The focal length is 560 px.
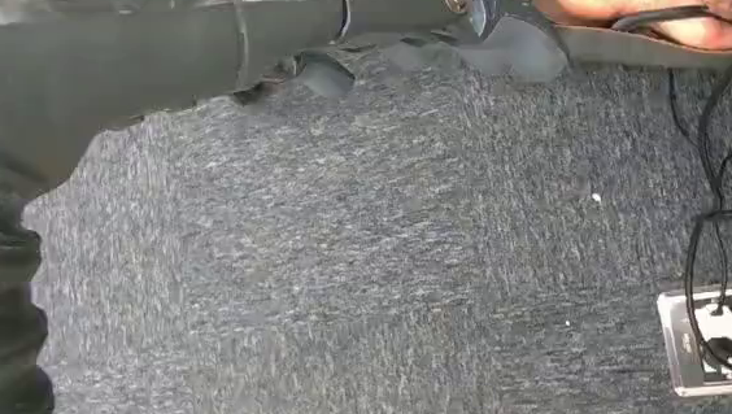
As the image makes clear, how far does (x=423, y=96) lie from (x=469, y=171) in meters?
0.12

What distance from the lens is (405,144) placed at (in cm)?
74.0

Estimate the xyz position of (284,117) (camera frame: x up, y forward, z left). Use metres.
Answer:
(0.129, 0.834, 0.115)

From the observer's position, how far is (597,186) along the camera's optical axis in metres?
0.62

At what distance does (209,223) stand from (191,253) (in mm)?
56

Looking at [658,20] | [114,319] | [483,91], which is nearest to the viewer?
[658,20]

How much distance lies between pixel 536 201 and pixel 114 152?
2.332 feet

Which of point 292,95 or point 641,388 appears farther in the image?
point 292,95

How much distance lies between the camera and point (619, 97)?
0.63 meters

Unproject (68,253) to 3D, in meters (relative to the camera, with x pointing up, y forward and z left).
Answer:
(-0.082, 1.007, 0.507)

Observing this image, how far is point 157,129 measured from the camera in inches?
37.37

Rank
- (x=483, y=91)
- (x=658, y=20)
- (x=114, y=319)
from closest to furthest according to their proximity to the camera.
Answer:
(x=658, y=20)
(x=483, y=91)
(x=114, y=319)

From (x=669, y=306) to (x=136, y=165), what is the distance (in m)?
0.82

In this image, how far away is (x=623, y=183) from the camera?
2.000ft

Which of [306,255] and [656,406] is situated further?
[306,255]

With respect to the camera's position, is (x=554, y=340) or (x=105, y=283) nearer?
(x=554, y=340)

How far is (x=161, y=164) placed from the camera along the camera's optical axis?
3.064 feet

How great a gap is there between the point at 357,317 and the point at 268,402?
0.612ft

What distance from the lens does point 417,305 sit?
2.301 feet

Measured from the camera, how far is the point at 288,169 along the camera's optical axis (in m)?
0.82

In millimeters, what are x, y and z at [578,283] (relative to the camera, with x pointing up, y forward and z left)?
(-88, 616, -245)

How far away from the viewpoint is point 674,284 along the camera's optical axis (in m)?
0.57

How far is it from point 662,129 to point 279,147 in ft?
1.68
